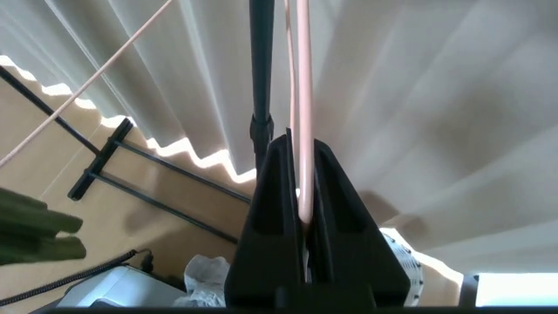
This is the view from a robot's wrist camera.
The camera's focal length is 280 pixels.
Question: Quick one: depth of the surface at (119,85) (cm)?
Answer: 81.7 cm

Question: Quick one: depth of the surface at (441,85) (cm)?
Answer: 45.5 cm

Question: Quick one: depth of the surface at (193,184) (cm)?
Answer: 113.9 cm

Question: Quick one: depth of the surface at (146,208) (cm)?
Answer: 109.7 cm

